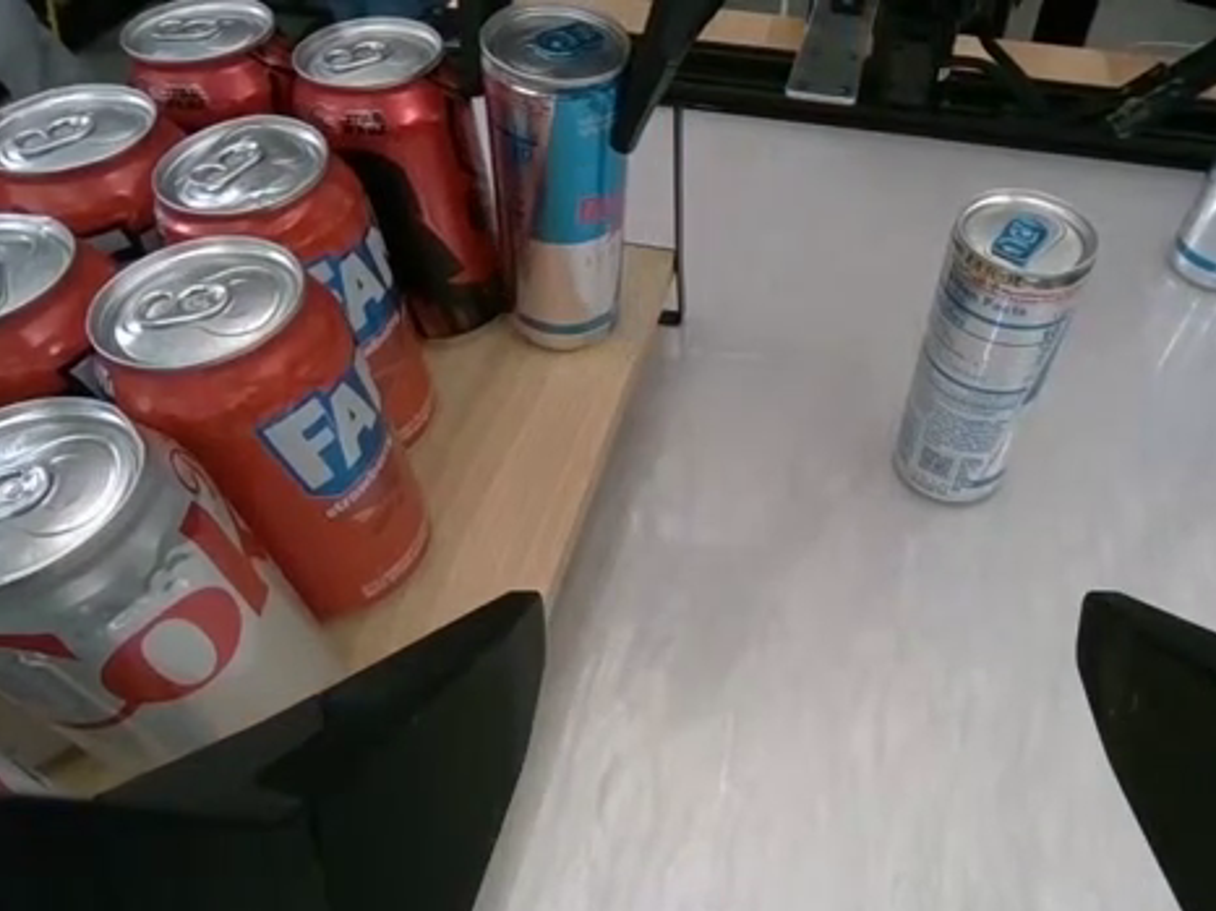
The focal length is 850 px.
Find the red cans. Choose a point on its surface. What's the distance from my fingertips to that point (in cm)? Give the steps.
Where the fingertips would meet: pixel (806, 627), depth ~ 11.0 cm
Red cans: pixel (280, 392), depth ~ 22.1 cm
Forward = object depth - fingertip depth = 22.1 - 11.0 = 11.1 cm
Right of the fingertips ~ -12.8 cm
Down from the fingertips ~ -4.2 cm
Distance = sqrt(forward**2 + right**2 + down**2) = sqrt(11.1**2 + (-12.8)**2 + (-4.2)**2) = 17.5 cm
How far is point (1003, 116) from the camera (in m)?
0.589
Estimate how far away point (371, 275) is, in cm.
28.6
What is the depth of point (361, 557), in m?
0.273
